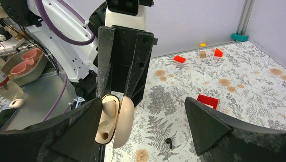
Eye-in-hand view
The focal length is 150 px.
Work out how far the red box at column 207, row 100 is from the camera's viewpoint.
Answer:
49.2 centimetres
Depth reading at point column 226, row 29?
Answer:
78.1 centimetres
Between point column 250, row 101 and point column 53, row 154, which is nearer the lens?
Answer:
Point column 53, row 154
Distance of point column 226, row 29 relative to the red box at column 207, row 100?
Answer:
50.5 centimetres
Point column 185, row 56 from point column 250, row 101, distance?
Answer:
34.4 centimetres
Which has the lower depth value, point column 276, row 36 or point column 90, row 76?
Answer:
Point column 90, row 76
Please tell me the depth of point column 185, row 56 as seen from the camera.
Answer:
72.5 centimetres
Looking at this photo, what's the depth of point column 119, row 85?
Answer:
22.7 centimetres
